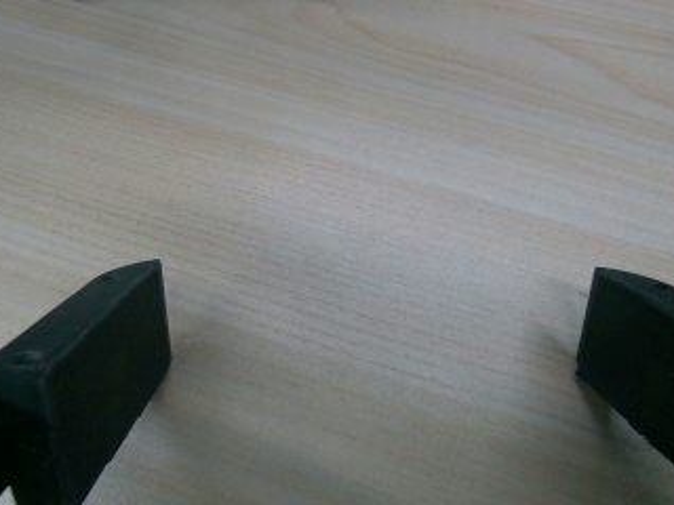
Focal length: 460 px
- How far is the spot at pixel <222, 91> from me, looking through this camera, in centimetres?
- 9.4 cm
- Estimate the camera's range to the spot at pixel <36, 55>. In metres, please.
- 0.098 m
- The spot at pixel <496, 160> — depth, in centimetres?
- 8.7 cm
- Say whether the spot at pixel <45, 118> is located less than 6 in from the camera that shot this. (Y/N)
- Y
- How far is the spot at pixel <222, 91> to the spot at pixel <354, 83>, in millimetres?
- 28 mm
